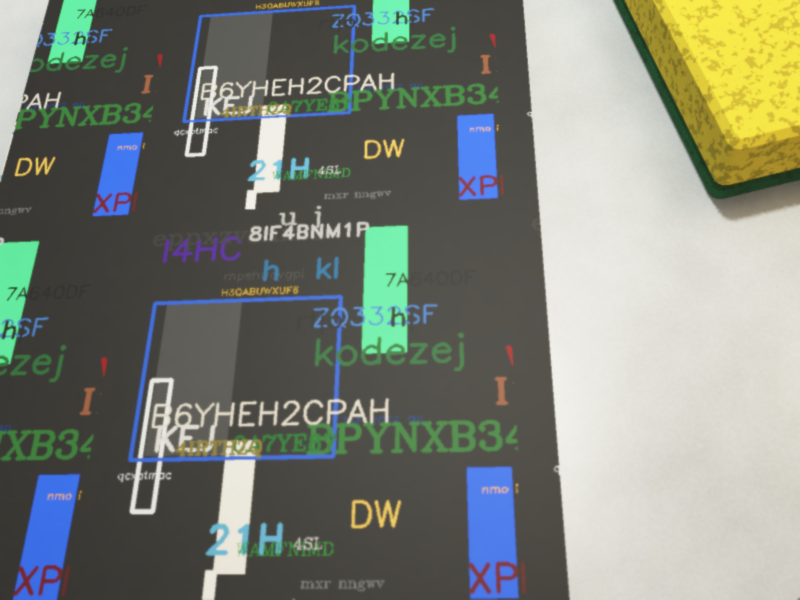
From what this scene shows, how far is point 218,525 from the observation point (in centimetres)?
19.4

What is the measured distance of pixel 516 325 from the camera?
21.0cm

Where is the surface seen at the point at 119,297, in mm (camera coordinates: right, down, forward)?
(-73, -1, 224)

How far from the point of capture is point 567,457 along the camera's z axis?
21.8 cm

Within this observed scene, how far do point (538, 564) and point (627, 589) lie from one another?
3.2cm

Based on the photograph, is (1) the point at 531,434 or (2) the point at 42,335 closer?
(1) the point at 531,434

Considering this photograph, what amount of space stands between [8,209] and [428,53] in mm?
128

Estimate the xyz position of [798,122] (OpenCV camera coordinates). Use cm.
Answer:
(10.5, -4.7, 22.6)

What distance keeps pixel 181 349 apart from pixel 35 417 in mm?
39

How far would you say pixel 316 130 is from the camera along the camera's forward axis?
243mm

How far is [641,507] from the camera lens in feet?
0.69

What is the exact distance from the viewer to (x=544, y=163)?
0.853 ft

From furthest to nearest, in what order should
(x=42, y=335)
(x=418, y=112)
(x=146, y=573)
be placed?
(x=418, y=112) > (x=42, y=335) > (x=146, y=573)

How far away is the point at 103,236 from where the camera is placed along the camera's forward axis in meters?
0.23

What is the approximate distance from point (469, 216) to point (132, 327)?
0.300 feet

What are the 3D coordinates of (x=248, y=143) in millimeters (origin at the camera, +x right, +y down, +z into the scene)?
(-43, -44, 244)

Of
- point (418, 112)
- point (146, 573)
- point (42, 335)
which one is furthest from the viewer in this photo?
point (418, 112)

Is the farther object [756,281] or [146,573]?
[756,281]

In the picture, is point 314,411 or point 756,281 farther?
point 756,281

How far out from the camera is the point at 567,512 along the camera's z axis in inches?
8.32

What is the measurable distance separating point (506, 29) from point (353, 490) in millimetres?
143

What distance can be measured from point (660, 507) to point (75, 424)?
144 mm

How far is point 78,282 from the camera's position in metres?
0.23
